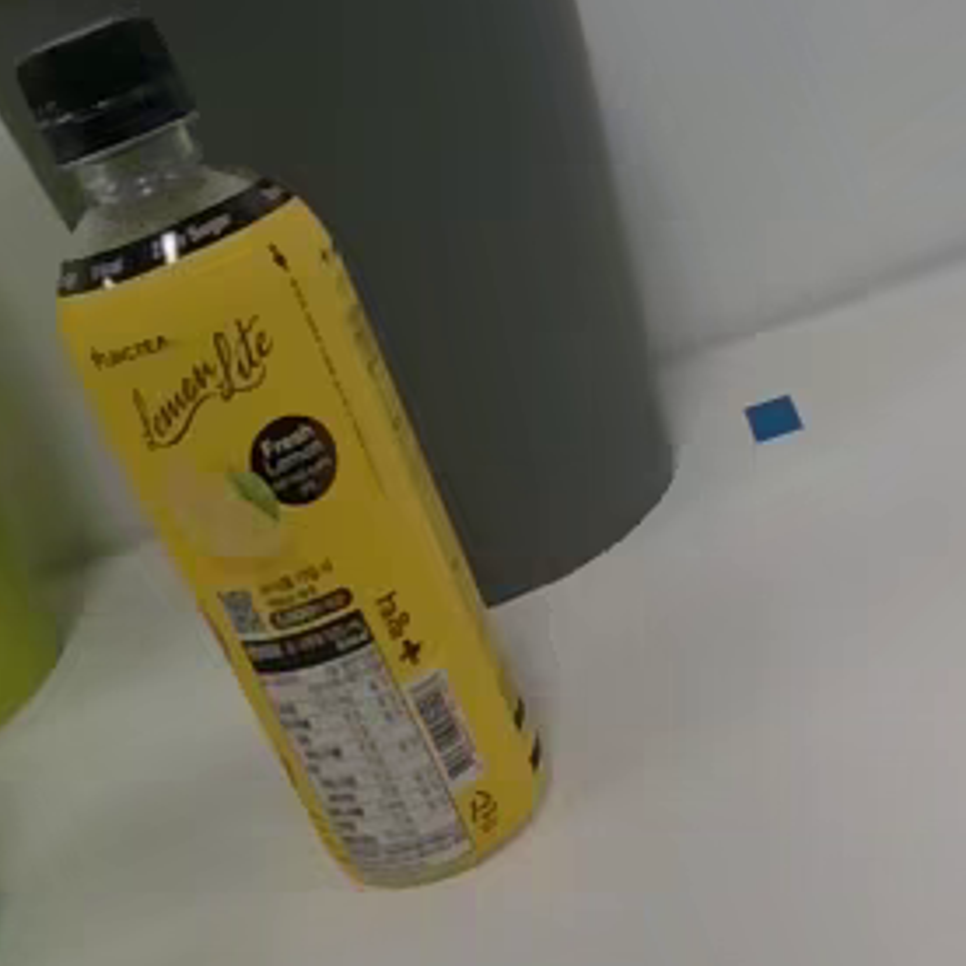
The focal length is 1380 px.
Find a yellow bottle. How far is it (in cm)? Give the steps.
Location: (229, 355)
Endpoints: (87, 32), (447, 872)
Apparent size = √((447 − 87)² + (872 − 32)²) = 914 px
Physical size ≈ 20.4 cm
Distance = focal length × physical size / apparent size = 1380 × 20.4 / 914 = 30.8 cm
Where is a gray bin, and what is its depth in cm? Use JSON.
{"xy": [414, 43], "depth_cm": 38.4}
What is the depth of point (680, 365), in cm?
61.9
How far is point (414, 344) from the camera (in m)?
0.421
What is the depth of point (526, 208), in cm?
42.5
